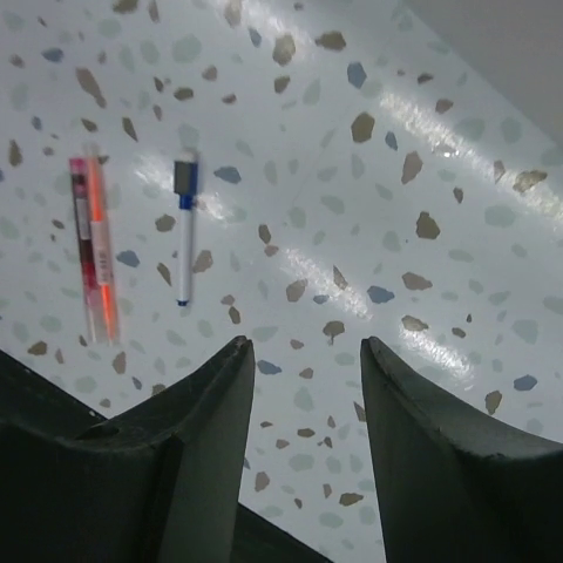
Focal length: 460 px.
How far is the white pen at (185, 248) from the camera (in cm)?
33.2
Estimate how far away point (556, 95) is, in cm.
27.7
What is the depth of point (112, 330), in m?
0.37
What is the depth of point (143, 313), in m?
0.36
